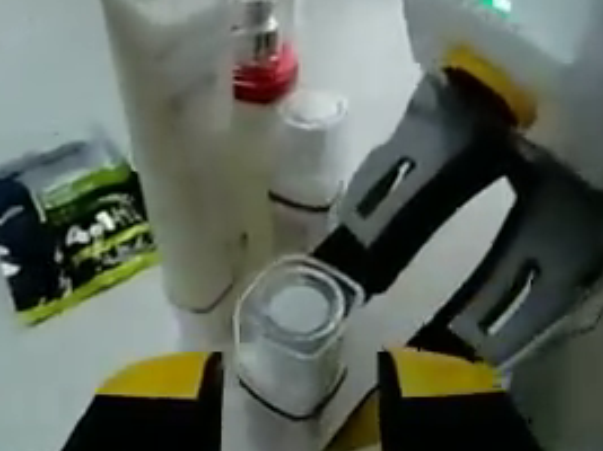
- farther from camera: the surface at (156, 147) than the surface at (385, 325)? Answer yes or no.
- No.
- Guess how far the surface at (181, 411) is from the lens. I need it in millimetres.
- Approximately 85 millimeters.
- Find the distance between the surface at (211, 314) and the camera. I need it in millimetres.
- Approximately 223 millimeters.
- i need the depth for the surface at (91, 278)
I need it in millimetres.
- Approximately 261 millimeters.
